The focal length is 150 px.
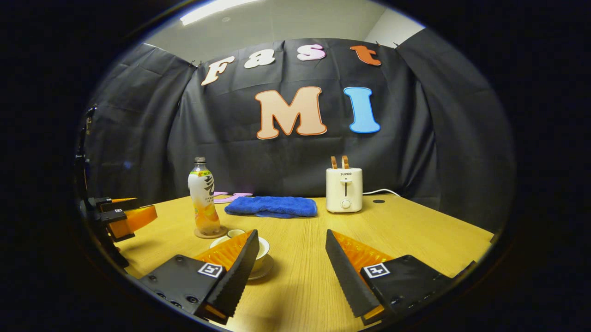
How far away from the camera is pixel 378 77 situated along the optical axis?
0.661 metres

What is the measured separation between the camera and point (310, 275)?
0.167 metres

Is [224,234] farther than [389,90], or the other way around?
[389,90]

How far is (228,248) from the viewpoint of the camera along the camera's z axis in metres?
0.099

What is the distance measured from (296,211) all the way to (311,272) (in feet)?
0.888

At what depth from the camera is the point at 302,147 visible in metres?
0.732

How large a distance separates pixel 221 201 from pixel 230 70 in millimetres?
1102

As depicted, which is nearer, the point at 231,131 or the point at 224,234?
the point at 224,234

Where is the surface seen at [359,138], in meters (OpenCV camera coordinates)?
(0.313, -0.178, 0.674)

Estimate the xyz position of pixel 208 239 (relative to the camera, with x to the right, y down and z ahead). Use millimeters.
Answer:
(-205, 183, 265)

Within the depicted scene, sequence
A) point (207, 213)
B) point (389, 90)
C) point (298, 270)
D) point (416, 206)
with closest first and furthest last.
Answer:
point (298, 270)
point (207, 213)
point (416, 206)
point (389, 90)

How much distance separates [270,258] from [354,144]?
0.656 m

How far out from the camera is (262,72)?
786 millimetres

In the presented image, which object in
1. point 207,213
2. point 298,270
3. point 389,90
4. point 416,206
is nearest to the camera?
point 298,270

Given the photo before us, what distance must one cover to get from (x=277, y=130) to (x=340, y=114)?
1.125 feet

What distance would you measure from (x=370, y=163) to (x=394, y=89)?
56.5 centimetres

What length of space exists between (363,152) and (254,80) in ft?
2.772

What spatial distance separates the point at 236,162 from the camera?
79.2 centimetres

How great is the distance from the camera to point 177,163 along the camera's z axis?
32.93 inches

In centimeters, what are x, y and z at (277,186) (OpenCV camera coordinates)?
(-10.5, 10.2, 78.0)

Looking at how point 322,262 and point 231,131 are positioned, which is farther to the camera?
point 231,131

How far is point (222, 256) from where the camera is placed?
84mm

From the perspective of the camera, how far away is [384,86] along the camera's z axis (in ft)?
2.138
